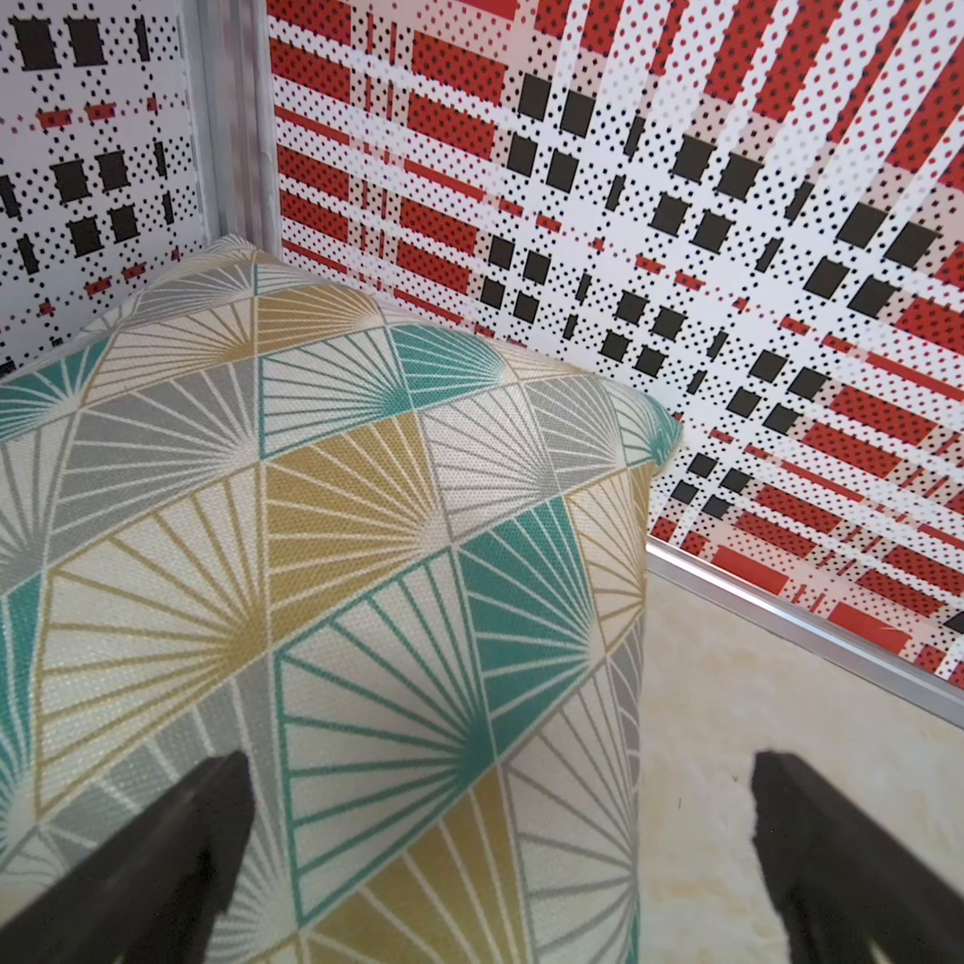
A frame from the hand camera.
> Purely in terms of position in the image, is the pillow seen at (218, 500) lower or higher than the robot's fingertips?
higher
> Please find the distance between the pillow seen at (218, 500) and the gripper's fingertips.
6.1 inches
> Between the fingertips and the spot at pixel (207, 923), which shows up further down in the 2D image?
the spot at pixel (207, 923)
